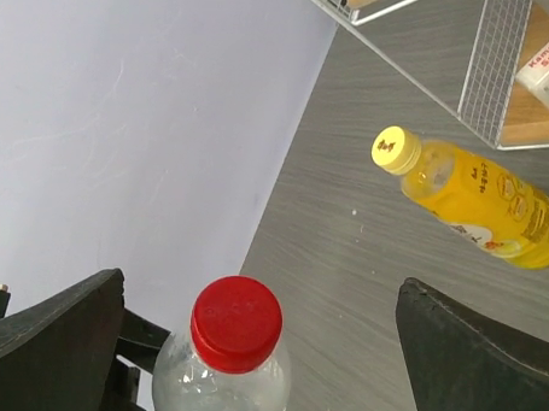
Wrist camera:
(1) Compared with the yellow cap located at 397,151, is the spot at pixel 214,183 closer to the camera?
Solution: no
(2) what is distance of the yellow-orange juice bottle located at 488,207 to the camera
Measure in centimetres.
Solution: 35.3 cm
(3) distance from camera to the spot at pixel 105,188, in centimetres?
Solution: 75.6 cm
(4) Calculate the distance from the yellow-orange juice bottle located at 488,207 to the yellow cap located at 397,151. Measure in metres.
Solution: 0.093 m
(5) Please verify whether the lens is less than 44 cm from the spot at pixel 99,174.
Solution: no
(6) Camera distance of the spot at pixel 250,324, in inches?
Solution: 6.2 in
